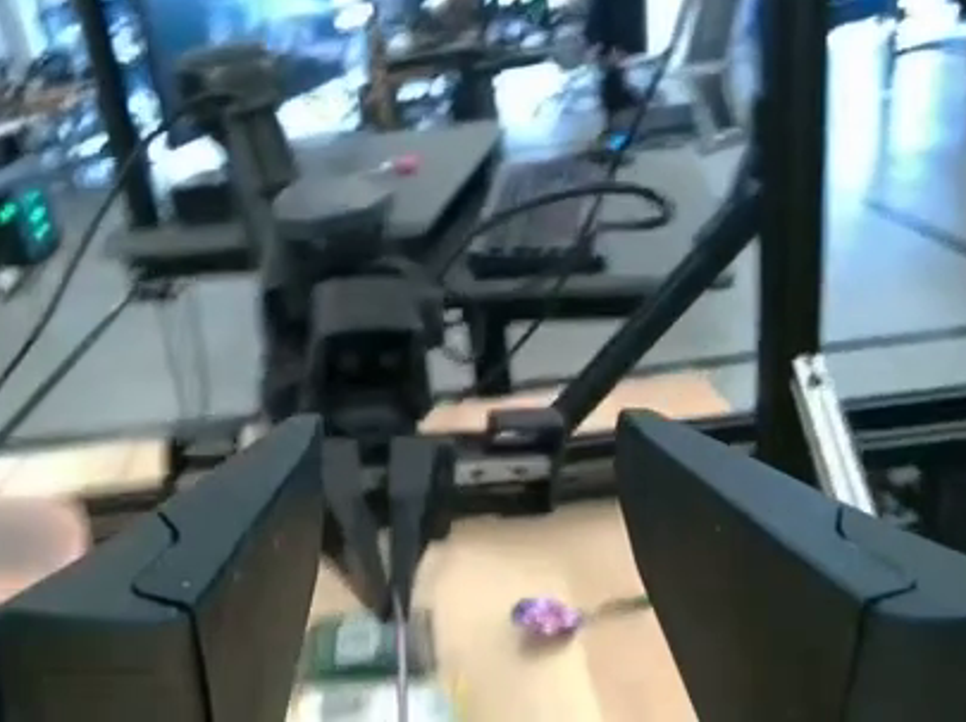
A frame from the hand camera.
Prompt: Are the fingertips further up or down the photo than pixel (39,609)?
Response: In the photo, the fingertips appear further up.

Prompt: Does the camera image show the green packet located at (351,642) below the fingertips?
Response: Yes.

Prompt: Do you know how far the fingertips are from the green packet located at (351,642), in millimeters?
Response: 392 mm, roughly.

